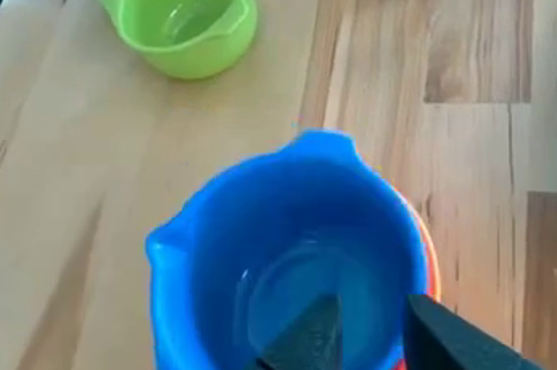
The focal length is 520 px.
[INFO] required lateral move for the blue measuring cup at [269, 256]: Left.
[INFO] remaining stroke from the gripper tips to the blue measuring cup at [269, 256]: 63 mm.
